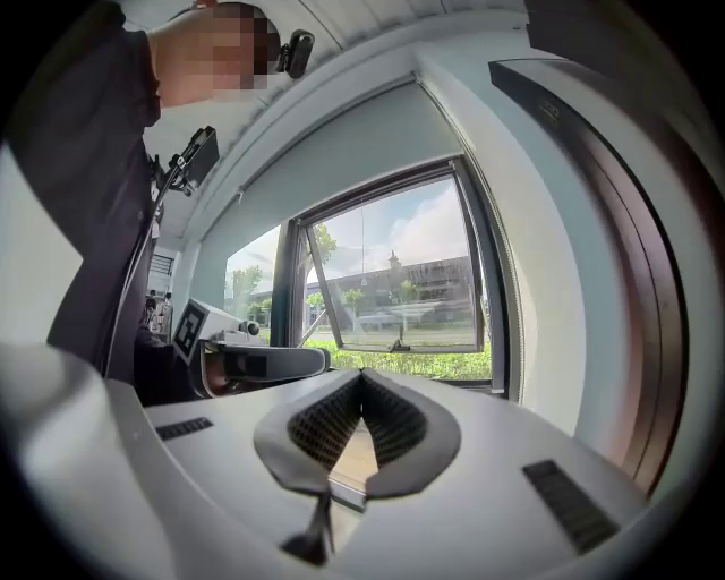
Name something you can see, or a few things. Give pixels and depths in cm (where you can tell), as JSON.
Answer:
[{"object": "grey roller blind", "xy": [339, 159], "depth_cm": 72.6}, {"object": "glass", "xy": [397, 295]}]

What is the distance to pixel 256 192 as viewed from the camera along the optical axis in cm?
117.9

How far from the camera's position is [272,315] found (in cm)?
78.3

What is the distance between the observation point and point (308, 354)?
0.481 feet

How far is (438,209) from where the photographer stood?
0.656 metres

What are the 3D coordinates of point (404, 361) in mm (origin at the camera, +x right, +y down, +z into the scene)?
(221, 387, 831)

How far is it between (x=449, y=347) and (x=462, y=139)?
851mm

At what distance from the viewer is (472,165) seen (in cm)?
42.0

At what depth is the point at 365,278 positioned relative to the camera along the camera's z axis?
33.81 inches

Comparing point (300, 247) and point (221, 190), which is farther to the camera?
point (221, 190)

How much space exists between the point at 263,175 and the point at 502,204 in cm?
164.8

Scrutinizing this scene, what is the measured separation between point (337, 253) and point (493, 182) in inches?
29.05

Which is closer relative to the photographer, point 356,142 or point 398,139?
point 398,139

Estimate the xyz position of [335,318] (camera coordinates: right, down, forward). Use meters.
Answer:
(-0.152, 0.184, 0.976)

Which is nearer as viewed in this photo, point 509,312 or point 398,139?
point 509,312

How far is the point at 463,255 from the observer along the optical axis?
0.632 meters

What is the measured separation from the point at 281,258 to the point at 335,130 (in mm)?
815

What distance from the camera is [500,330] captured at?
36.4 centimetres
